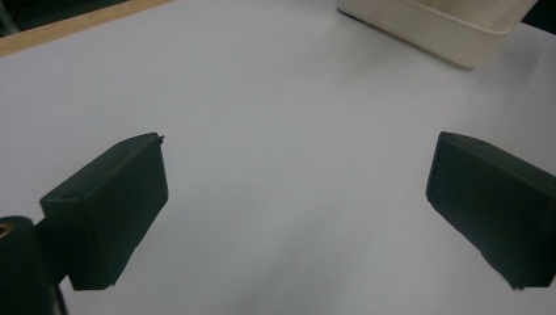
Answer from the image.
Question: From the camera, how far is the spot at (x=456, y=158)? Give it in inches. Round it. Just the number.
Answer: 3

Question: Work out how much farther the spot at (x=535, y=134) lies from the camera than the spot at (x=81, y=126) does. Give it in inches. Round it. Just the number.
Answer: 2

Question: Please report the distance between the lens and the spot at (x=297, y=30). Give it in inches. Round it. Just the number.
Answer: 15

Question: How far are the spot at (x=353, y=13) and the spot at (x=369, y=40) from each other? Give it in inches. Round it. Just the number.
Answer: 2

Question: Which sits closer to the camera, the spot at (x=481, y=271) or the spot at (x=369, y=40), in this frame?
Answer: spot at (x=481, y=271)

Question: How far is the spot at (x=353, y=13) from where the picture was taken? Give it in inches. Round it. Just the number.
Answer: 16

